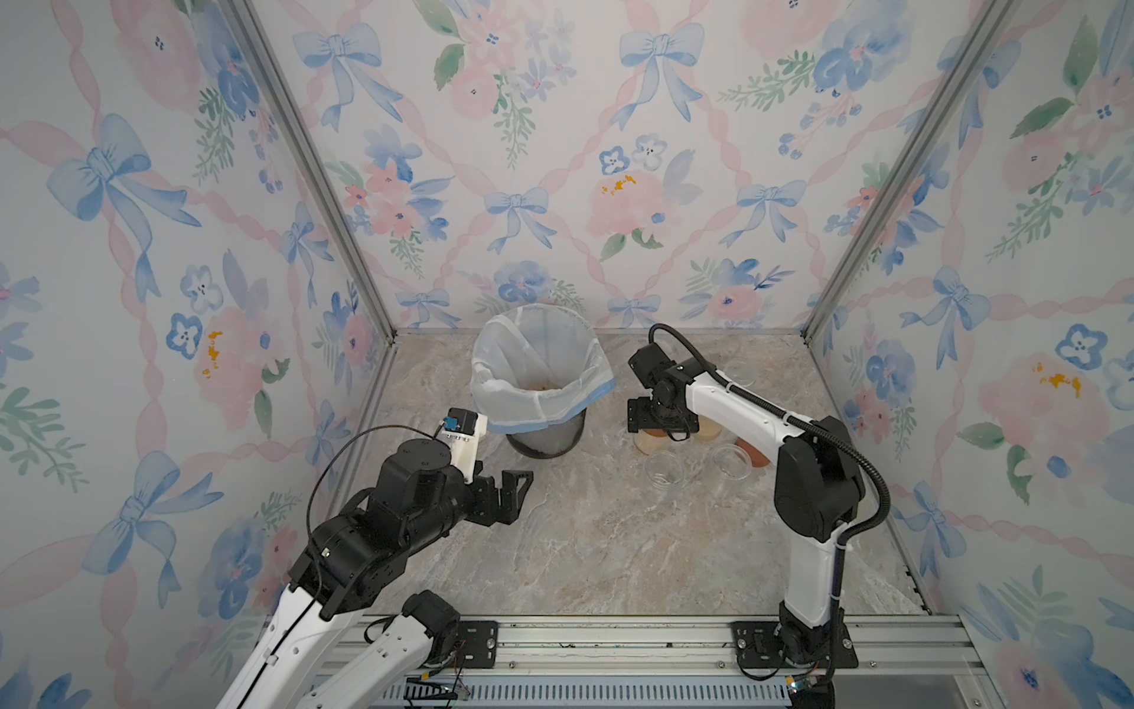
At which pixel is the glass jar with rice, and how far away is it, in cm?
(661, 468), 97.0 cm
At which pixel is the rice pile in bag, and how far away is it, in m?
(543, 384), 1.053 m
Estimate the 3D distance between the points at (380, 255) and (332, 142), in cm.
26.1
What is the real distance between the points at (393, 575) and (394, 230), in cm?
83.0
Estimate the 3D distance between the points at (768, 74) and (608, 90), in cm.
28.6
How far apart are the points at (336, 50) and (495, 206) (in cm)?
37.1
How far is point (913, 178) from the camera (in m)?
0.89
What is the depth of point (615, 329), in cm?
125.7
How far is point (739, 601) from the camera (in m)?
0.81
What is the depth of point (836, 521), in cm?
53.9
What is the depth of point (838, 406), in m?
1.14
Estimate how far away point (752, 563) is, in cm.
84.8
